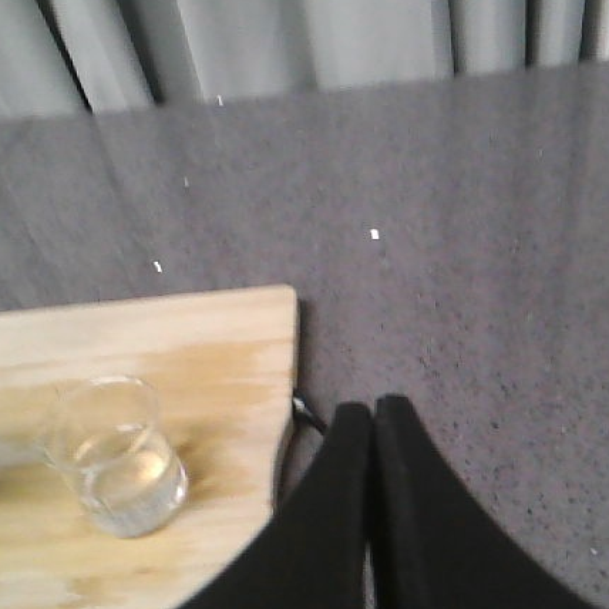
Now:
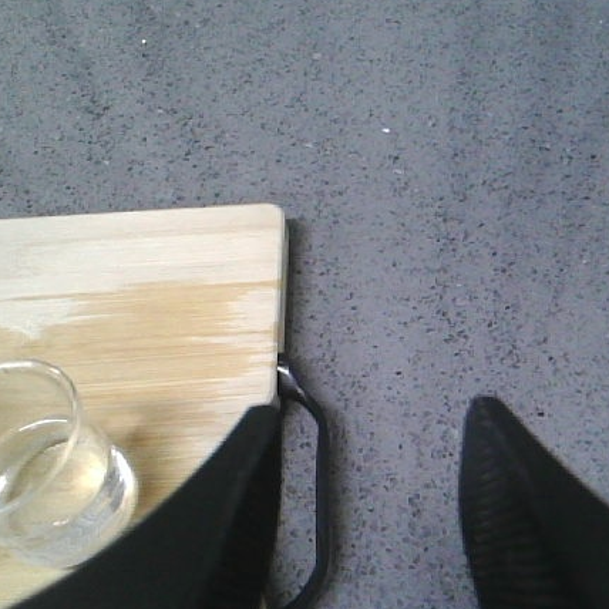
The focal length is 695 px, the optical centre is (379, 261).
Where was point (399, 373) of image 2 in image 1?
hidden
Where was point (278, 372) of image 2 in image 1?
[293, 401]
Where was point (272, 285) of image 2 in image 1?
[288, 341]
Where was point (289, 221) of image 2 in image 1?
[300, 300]
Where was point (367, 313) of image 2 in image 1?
[361, 362]
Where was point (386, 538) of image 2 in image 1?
hidden
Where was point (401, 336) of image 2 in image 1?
[388, 376]
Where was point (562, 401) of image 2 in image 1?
[512, 416]
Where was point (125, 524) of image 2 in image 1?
[179, 506]
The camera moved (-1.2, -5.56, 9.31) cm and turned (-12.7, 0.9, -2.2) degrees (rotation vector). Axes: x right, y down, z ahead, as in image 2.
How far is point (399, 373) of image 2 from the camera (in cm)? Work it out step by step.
In image 1: hidden, so can't triangulate
Depth by eye ~ 29.2 cm
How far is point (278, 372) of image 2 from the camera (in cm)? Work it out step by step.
In image 1: (293, 401)
Lens distortion: small
With the camera's turn undone = (293, 401) rotated by (12.7, -0.9, 2.2) degrees = (281, 242)
Disparity in y = 242 - 372 = -130 px
Pixels from centre = 242 - 261 = -19 px
Depth = (focal length * move down - pixels from centre * move ahead) / disparity = (695 * (-5.56) - (-19) * 9.31) / (-130) = (-3864.2 - (-176.89)) / (-130) = -3687.31 / (-130) = 28.4 cm
